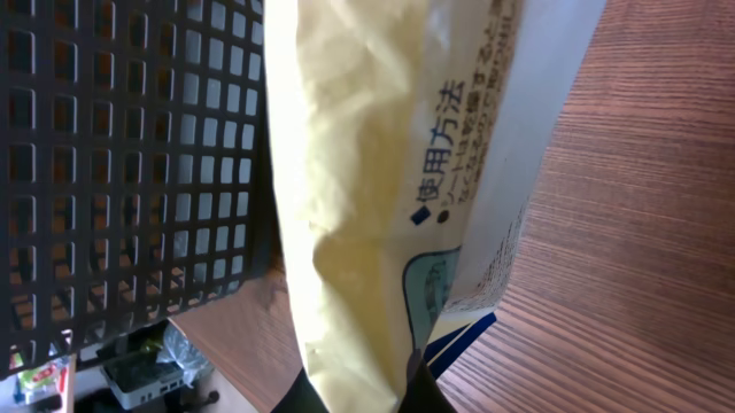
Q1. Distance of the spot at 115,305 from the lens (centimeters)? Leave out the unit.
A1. 31.7

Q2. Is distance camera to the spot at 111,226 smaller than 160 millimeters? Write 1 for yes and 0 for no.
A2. 0

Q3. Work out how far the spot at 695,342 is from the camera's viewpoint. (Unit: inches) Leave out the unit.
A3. 8.3

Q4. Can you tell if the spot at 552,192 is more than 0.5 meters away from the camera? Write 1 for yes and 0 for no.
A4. 0

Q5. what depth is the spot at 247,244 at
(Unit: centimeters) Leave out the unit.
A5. 41.8

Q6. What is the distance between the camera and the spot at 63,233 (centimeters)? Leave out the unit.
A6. 27.5

